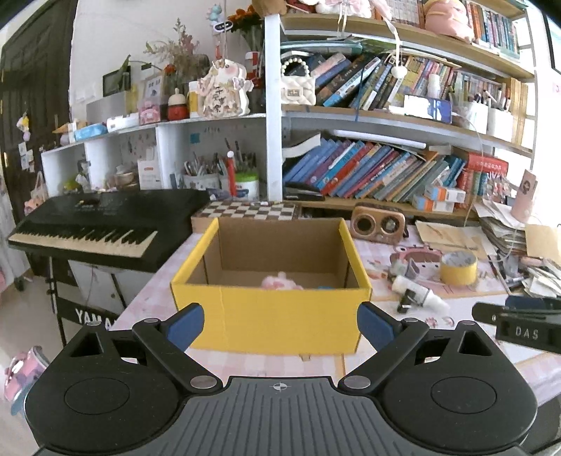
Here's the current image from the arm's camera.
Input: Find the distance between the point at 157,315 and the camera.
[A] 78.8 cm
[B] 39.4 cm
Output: B
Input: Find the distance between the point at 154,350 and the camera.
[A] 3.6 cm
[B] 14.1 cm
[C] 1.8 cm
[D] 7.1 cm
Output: D
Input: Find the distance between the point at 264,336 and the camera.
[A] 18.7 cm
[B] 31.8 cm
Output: B
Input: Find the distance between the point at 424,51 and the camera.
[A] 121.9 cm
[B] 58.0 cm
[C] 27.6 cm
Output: B
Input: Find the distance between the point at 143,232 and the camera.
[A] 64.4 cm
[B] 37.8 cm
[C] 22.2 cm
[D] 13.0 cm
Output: A
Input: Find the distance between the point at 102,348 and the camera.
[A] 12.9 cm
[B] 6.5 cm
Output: B
